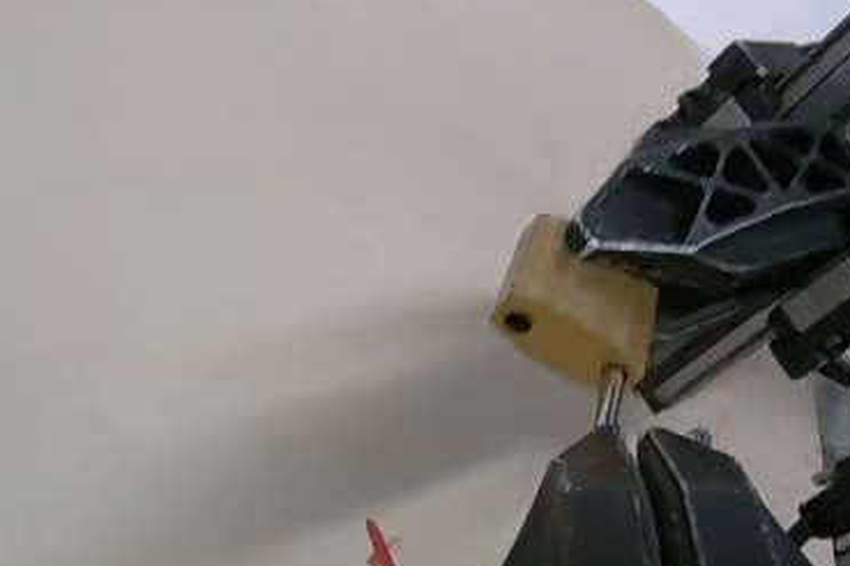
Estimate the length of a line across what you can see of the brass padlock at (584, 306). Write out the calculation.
True span ≈ 2.3 cm
Edges: (510, 269), (650, 339)
Span in the image = √((650 − 510)² + (339 − 269)²) = 157 px
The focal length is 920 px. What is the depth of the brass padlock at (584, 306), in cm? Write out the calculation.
Distance = focal length × true span / span in the image = 920 × 2.3 / 157 = 13.5 cm
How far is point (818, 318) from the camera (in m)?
0.178
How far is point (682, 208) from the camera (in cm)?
13.4
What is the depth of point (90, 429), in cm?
18.9
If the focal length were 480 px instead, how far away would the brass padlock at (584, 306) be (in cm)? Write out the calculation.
Distance = focal length × true span / span in the image = 480 × 2.3 / 157 = 7.0 cm
